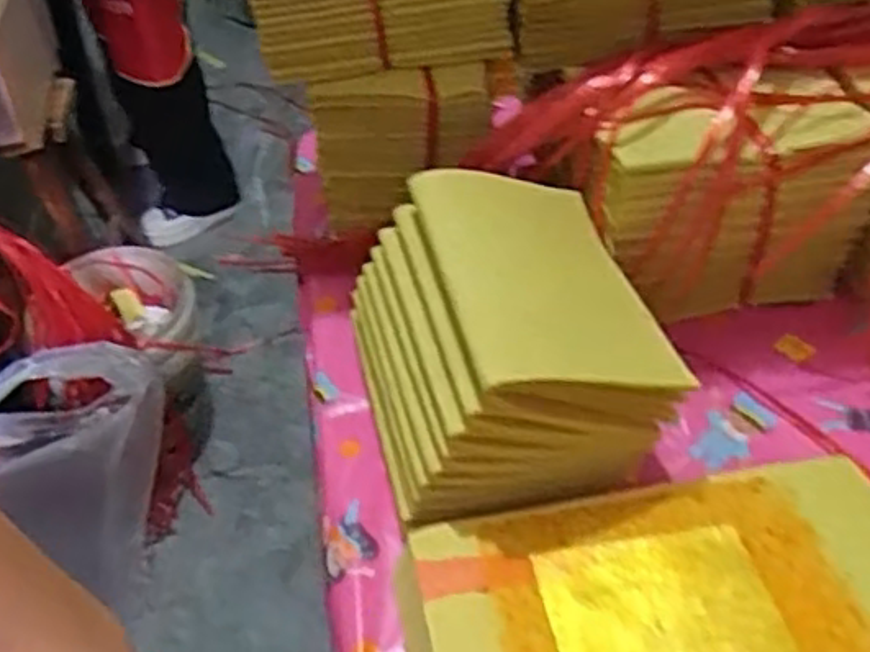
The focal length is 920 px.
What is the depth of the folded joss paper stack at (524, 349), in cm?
50.8
